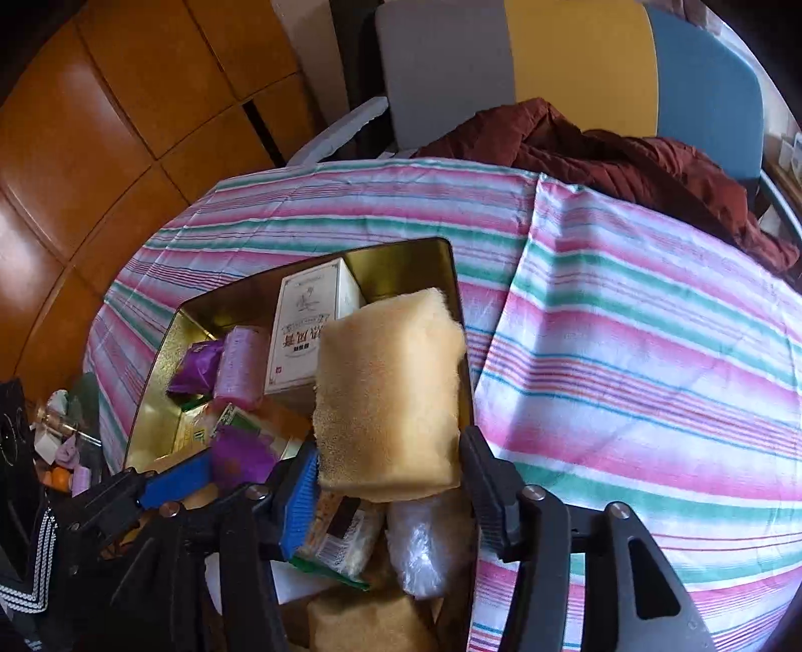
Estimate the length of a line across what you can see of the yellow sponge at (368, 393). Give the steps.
Physical span ≈ 5.2 cm
Edge pixels: (316, 391), (457, 397)
Span in the image = √((457 - 316)² + (397 - 391)²) = 141 px
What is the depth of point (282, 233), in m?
0.356
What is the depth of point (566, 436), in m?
0.160
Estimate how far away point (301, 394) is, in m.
0.175
